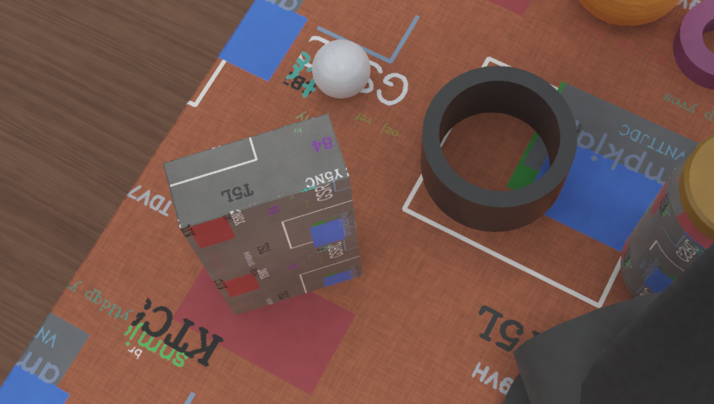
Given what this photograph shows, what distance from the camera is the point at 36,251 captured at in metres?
1.668

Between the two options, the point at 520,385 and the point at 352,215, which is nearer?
the point at 352,215

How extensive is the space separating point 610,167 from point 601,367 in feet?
0.841

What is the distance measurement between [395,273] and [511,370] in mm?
97

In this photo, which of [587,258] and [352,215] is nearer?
[352,215]

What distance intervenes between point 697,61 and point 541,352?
0.280 meters

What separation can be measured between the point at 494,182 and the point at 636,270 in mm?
114

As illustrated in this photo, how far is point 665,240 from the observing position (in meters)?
0.553

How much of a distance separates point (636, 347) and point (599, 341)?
9.8 cm

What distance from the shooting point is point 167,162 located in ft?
1.653

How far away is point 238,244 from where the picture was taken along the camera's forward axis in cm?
53.7

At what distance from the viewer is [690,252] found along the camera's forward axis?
0.535 metres

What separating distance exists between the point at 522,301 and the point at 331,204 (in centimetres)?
18.5

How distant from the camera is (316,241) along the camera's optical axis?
57.1 cm

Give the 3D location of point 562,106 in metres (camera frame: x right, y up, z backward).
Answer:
(0.130, 0.061, -0.645)

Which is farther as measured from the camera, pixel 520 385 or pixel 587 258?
pixel 587 258

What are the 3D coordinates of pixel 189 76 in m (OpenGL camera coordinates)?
(-0.292, 0.219, -1.767)

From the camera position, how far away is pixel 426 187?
26.70 inches

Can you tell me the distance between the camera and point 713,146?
518 mm

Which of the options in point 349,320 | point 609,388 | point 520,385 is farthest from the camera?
point 349,320

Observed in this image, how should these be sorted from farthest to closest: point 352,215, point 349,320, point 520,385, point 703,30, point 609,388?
point 703,30 > point 349,320 > point 520,385 > point 352,215 > point 609,388

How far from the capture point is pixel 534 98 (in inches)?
25.87

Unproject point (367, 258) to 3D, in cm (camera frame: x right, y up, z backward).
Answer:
(0.7, -3.7, -66.6)
